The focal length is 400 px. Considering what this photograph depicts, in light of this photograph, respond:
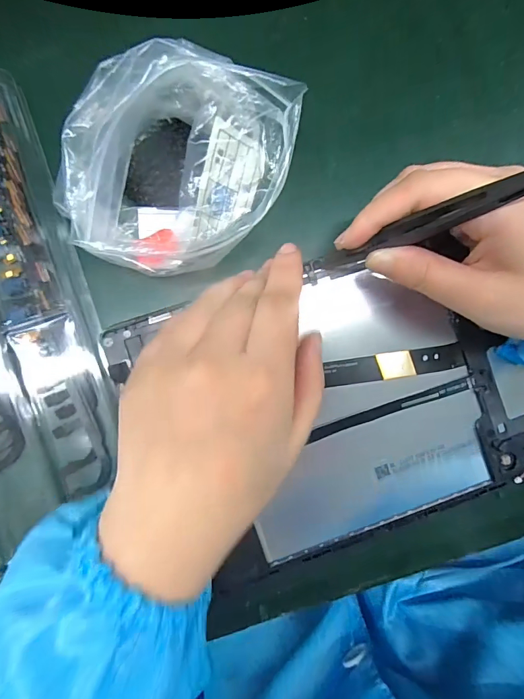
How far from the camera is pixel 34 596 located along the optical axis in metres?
0.151

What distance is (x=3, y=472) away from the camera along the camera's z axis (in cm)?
22.8

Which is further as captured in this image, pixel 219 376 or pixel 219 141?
pixel 219 141

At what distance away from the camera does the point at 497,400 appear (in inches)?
8.75

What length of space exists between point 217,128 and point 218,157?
0.013m

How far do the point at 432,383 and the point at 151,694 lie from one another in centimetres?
19.0

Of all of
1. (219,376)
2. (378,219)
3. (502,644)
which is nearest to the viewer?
(219,376)

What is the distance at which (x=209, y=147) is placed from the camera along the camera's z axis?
0.678ft

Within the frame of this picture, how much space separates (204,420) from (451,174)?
0.134 m

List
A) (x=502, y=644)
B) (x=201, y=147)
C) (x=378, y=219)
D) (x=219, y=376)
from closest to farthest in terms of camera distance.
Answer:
1. (x=219, y=376)
2. (x=378, y=219)
3. (x=201, y=147)
4. (x=502, y=644)

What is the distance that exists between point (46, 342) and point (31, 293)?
1.15 inches

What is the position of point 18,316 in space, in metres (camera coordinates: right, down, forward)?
(-0.136, -0.018, 0.226)

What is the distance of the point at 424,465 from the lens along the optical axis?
22.0 cm

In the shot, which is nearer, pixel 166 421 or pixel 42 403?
pixel 166 421

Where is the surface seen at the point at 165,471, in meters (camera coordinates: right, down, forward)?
(-0.036, 0.045, 0.150)

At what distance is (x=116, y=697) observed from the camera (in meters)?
0.141

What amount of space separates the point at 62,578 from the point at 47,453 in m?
0.091

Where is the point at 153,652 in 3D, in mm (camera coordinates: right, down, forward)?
(-40, 112, 149)

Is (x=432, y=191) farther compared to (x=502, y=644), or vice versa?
(x=502, y=644)

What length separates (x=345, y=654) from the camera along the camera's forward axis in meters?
0.264

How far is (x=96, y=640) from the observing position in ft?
0.475

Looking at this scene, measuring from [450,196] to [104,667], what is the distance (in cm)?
21.5

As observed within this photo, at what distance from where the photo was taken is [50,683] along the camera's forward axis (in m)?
0.139
